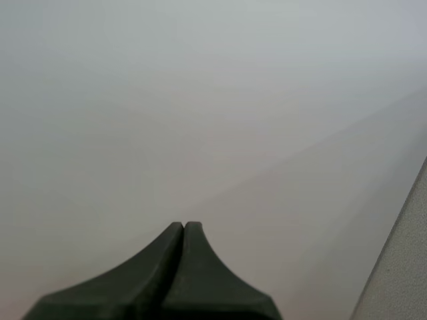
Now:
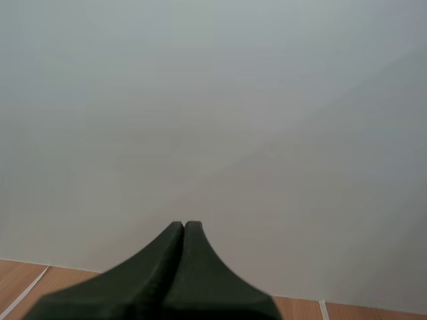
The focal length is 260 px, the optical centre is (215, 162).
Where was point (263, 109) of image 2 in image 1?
[186, 183]
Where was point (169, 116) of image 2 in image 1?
[94, 184]
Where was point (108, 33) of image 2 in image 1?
[27, 106]
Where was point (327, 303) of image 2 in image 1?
out of view
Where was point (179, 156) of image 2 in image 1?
[106, 219]
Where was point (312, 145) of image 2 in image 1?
[229, 213]
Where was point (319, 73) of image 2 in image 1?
[235, 157]
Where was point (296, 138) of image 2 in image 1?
[216, 207]
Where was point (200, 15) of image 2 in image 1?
[126, 100]
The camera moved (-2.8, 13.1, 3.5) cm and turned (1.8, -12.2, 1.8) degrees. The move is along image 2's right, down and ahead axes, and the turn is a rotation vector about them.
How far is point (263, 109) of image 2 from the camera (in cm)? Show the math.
Match in image 1: (186, 183)
Lens distortion: small
Without the rotation = (186, 183) rotated by (-1.8, 12.2, -1.8) degrees = (242, 191)
Shift in y = 191 - 109 = 82 px
Pixels from centre = 191 - 162 = 29 px
Depth = (focal length * move down - pixels from centre * move ahead) / shift = (260 * 13.1 - 29 * 3.5) / 82 = (3406 - 101.5) / 82 = 3304.5 / 82 = 40.3 cm
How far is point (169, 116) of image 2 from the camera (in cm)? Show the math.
Match in image 1: (94, 184)
Lens distortion: small
Without the rotation = (94, 184) rotated by (-1.8, 12.2, -1.8) degrees = (157, 193)
Shift in y = 193 - 116 = 77 px
Pixels from centre = 193 - 162 = 31 px
Depth = (focal length * move down - pixels from centre * move ahead) / shift = (260 * 13.1 - 31 * 3.5) / 77 = (3406 - 108.5) / 77 = 3297.5 / 77 = 42.8 cm
